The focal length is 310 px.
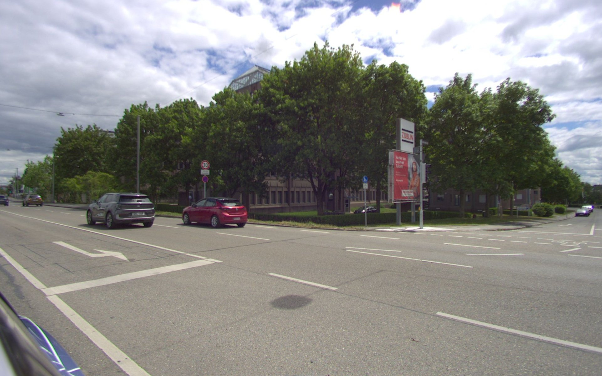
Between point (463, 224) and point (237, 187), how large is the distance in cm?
1830

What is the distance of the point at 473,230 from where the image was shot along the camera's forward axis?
15.3 m

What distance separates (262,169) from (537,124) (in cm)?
2052

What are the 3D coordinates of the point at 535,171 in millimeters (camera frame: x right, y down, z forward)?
(21462, -1373, 28008)

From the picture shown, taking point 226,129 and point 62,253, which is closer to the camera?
point 62,253

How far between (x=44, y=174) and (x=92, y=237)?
78.9 metres

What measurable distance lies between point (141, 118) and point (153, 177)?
8.24 meters

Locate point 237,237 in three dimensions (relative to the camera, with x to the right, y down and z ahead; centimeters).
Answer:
(-212, 177, 1132)

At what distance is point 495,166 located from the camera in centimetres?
2181

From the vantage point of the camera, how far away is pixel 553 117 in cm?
2189

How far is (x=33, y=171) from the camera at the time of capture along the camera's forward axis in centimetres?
7037

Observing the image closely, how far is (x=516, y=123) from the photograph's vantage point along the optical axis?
22323mm

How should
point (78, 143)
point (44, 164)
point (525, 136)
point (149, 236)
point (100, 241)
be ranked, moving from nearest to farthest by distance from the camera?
point (100, 241), point (149, 236), point (525, 136), point (78, 143), point (44, 164)

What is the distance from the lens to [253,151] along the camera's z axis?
2622cm

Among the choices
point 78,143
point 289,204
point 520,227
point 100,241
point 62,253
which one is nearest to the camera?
point 62,253

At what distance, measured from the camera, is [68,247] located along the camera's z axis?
29.1 feet

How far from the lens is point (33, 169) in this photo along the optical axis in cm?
6980

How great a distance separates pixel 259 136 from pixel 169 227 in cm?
1369

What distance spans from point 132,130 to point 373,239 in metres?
34.3

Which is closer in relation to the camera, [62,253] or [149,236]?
[62,253]

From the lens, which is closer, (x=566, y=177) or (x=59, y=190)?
(x=59, y=190)

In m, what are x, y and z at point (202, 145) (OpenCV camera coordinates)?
(-8.55, -3.67, 28.42)

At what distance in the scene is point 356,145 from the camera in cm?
2388
